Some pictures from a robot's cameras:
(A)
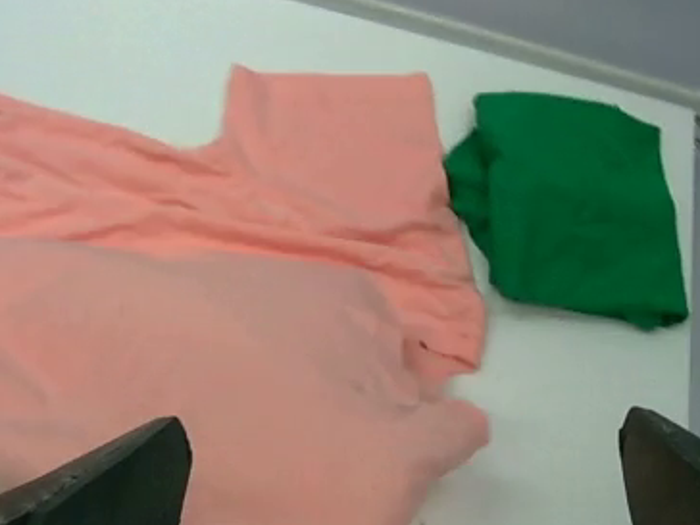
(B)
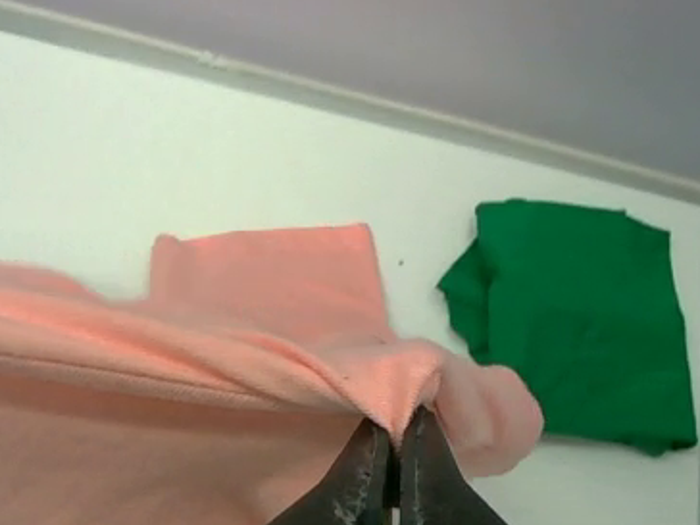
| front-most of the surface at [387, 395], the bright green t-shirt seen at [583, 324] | the surface at [387, 395] |
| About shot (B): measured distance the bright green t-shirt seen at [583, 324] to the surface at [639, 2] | 25.1 centimeters |
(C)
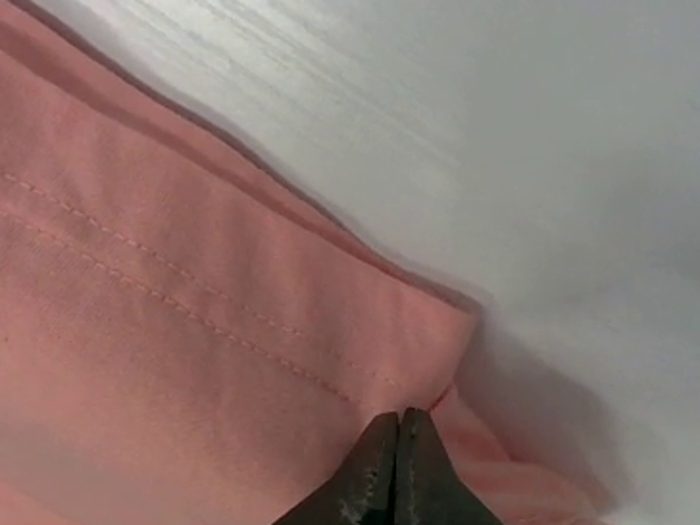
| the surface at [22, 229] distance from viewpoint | 15.7 centimeters |
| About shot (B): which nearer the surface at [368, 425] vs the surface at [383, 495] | the surface at [383, 495] |
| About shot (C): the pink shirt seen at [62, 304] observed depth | 15.8 centimeters |
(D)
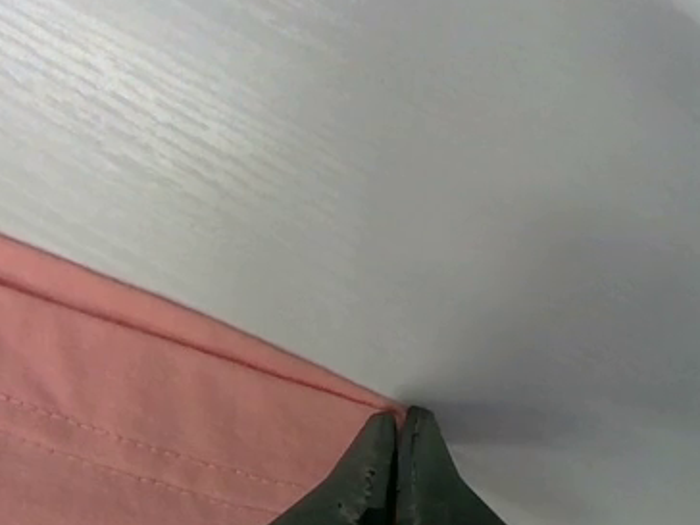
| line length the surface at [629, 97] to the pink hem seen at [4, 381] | 13.0 centimeters |
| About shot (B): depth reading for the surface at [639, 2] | 58.1 centimeters |
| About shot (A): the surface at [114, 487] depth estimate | 11.6 centimeters |
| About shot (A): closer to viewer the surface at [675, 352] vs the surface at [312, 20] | the surface at [675, 352] |
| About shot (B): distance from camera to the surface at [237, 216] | 66.1 centimeters |
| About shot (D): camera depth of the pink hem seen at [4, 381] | 15.8 centimeters |
